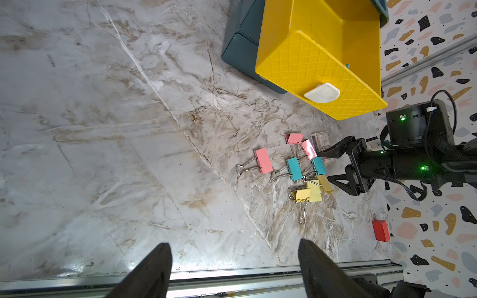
Sideways distance, fingertips to the teal clip at (x=294, y=166)?
Answer: 14.0 cm right or so.
depth from camera for the pink binder clip at (x=262, y=157)
Answer: Maybe 36.0 cm.
How far past the fingertips, in the pointing direction, is the teal clip at (x=294, y=166)?
Answer: 28.6 cm.
Which way is the pink binder clip at (x=262, y=157), left or right of the gripper jaws?
Answer: It's right for the pink binder clip at (x=262, y=157).
